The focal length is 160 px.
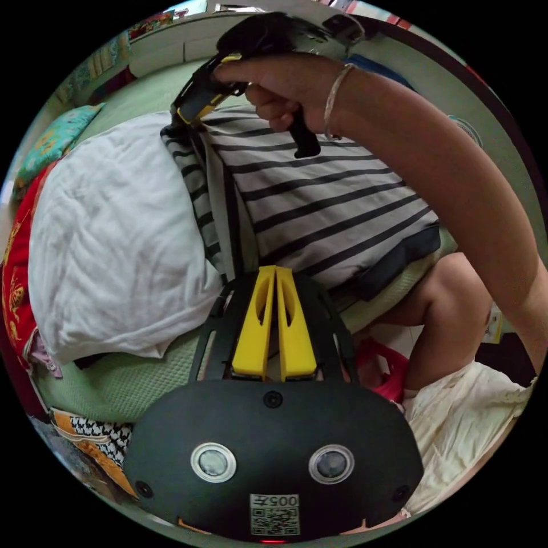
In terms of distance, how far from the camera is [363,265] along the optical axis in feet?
0.72

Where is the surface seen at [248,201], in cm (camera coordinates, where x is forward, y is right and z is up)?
(19.2, -3.8, 10.0)

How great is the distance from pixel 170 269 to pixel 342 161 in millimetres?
344

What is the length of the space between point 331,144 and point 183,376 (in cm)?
49.4

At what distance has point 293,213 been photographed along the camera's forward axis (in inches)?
8.25

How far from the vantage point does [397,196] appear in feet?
0.89

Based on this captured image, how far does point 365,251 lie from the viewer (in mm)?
225

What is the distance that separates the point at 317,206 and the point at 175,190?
0.21 m

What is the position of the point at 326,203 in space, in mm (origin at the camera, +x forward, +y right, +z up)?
(223, 75, 115)

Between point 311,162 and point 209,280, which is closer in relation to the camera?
point 209,280

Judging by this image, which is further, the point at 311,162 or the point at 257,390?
the point at 311,162

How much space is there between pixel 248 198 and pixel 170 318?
0.602 ft

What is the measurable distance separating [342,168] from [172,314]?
362mm

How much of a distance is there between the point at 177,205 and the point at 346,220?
247 mm

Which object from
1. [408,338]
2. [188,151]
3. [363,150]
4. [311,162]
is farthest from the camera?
[408,338]

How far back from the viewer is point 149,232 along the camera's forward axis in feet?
0.50

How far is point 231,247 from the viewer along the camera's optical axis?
0.605 feet

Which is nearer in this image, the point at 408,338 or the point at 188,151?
the point at 188,151

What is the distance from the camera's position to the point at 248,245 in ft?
0.63

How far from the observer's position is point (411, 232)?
25.9 cm

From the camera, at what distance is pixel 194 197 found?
0.19 m

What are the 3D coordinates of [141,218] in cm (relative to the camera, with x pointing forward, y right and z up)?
(14.7, -16.8, 7.4)

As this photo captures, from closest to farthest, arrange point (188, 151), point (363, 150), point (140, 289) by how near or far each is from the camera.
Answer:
point (140, 289) < point (188, 151) < point (363, 150)
